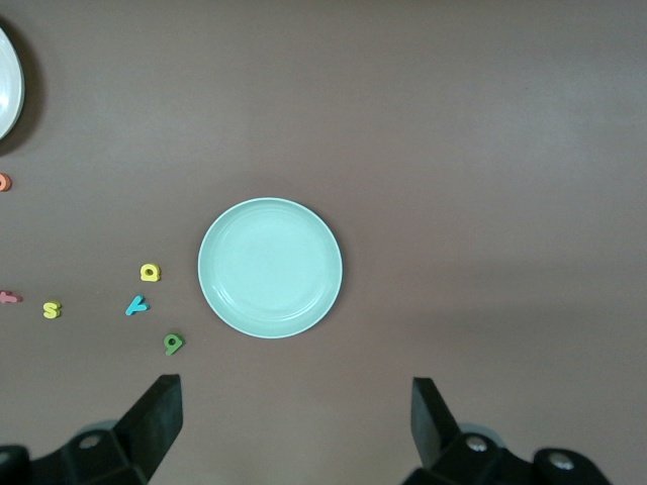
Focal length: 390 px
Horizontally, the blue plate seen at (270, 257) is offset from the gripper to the left.
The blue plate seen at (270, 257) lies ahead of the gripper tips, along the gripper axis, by 393 millimetres.
